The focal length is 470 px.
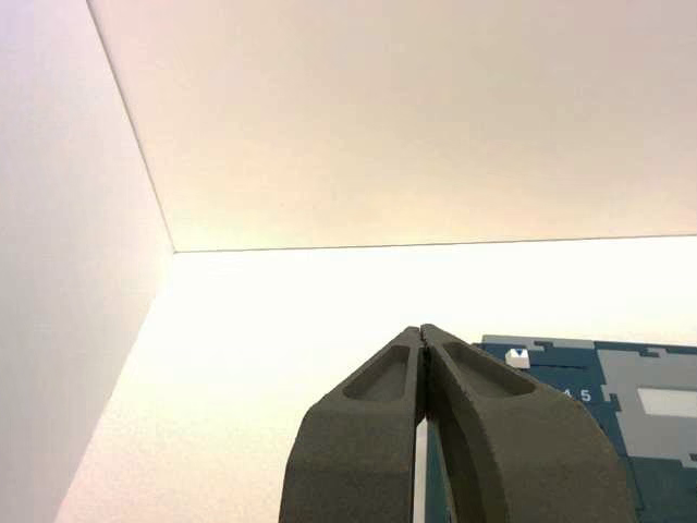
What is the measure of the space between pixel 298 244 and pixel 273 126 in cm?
17.1

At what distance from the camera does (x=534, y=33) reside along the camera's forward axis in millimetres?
482

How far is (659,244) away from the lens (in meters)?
0.62

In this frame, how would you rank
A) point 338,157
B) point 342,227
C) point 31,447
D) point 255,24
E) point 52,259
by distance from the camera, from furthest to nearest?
1. point 342,227
2. point 338,157
3. point 255,24
4. point 52,259
5. point 31,447

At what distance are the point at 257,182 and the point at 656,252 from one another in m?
0.54

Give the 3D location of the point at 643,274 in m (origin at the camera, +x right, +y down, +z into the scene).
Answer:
(0.384, 0.016, 0.581)

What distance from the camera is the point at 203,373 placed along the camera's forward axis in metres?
0.52

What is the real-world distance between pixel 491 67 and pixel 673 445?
0.40 metres

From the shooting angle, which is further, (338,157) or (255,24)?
(338,157)

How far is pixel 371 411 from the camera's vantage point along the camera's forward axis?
0.08 metres

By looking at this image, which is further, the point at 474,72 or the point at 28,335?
the point at 474,72

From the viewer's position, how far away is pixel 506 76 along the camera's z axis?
0.51 m

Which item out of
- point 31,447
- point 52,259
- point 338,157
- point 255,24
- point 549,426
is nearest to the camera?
point 549,426

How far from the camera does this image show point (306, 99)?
53.8 cm

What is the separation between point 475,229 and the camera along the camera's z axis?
639 millimetres

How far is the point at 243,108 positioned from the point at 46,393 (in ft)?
1.12

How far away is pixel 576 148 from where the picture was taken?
55.9cm

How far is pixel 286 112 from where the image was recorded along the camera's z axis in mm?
549

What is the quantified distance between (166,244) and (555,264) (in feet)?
1.71

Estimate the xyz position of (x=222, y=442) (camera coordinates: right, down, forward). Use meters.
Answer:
(-0.117, 0.171, 0.454)

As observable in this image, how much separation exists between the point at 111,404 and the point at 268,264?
0.804ft

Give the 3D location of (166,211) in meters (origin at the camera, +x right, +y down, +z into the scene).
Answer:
(-0.236, -0.065, 0.638)
